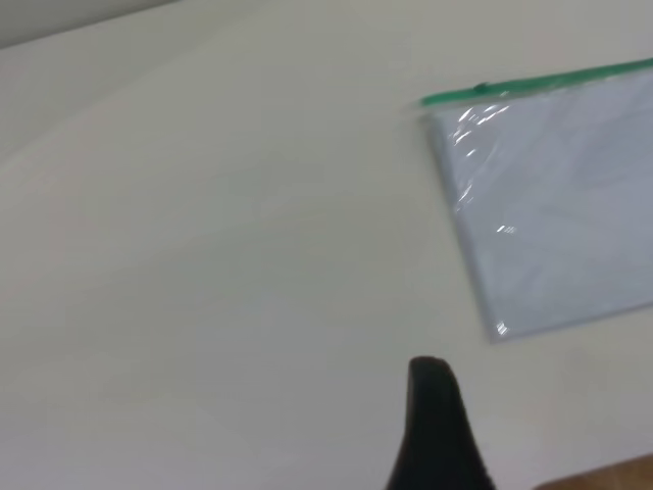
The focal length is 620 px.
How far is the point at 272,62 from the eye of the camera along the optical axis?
2.154ft

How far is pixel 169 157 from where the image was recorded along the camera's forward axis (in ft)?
2.054

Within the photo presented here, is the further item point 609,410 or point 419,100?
point 419,100

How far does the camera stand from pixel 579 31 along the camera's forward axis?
628 millimetres

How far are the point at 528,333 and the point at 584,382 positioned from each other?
0.056 m

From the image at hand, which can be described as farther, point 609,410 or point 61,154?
point 61,154

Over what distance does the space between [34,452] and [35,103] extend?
362mm

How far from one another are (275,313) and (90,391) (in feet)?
0.562

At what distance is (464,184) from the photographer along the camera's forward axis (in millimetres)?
579

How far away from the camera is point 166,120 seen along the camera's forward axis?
64.3cm

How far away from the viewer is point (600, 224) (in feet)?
1.802

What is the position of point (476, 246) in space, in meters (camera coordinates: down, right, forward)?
(-0.005, 0.127, 0.555)

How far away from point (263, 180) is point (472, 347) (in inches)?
9.88

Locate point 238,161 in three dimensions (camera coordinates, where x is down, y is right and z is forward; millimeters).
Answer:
(-89, -94, 616)

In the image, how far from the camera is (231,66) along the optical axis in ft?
2.168

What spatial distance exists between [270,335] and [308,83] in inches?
10.49

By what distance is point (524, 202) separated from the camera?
566mm

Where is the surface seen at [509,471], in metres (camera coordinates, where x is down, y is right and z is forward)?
(0.167, 0.135, 0.482)

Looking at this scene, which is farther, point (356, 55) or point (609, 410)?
point (356, 55)

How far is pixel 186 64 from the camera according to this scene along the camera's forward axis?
0.668 meters

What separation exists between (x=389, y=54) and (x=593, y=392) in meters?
0.377
